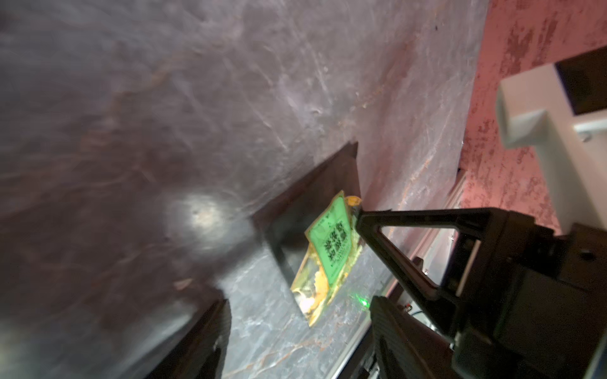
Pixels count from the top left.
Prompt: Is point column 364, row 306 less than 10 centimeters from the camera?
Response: no

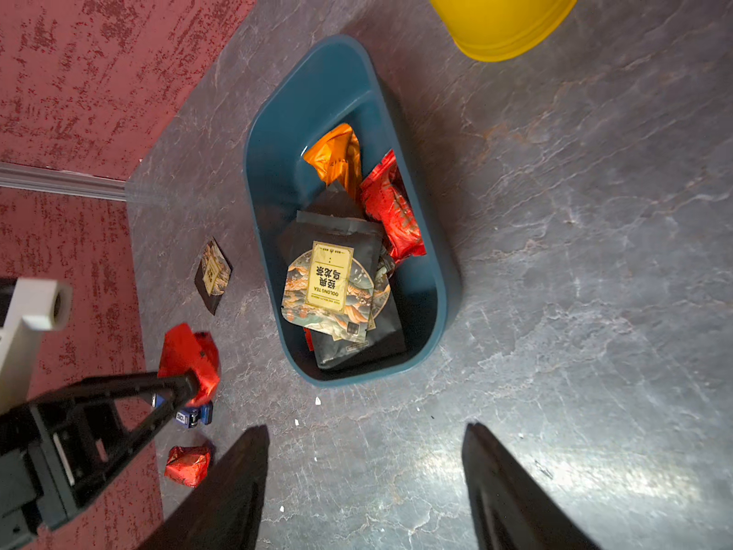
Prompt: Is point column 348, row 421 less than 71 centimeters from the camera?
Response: yes

